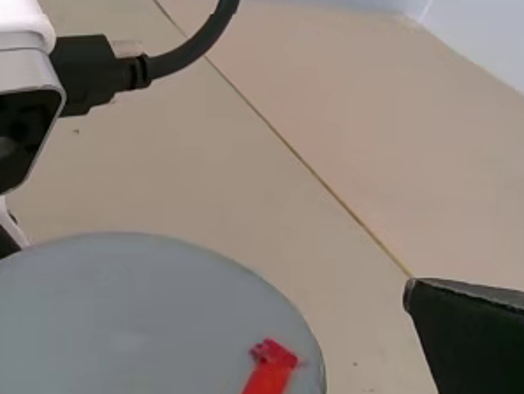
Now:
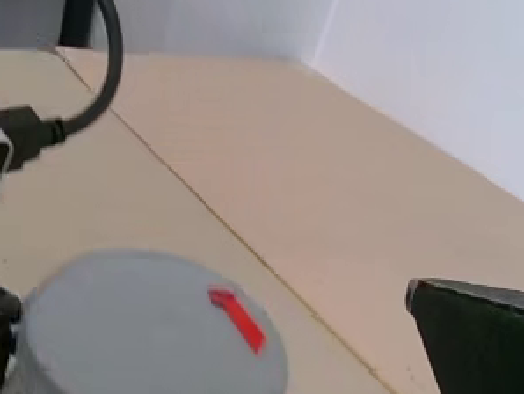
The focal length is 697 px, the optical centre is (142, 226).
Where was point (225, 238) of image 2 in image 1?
[317, 195]
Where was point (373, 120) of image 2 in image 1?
[484, 84]
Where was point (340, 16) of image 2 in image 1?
out of view
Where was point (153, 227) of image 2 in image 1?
[239, 178]
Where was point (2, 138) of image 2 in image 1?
moved
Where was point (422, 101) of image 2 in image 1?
out of view
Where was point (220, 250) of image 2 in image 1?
[311, 208]
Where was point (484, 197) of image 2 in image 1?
out of view
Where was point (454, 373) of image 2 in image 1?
on the gripper
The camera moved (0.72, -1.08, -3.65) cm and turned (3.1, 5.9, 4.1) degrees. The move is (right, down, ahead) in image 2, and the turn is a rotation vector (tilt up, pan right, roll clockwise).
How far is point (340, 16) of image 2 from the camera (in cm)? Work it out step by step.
Same point in image 1: out of view, so can't triangulate
Depth by eye ≈ 90.3 cm
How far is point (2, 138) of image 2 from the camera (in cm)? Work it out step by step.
Same point in image 1: it moved, so can't triangulate
Depth by eye ≈ 17.1 cm
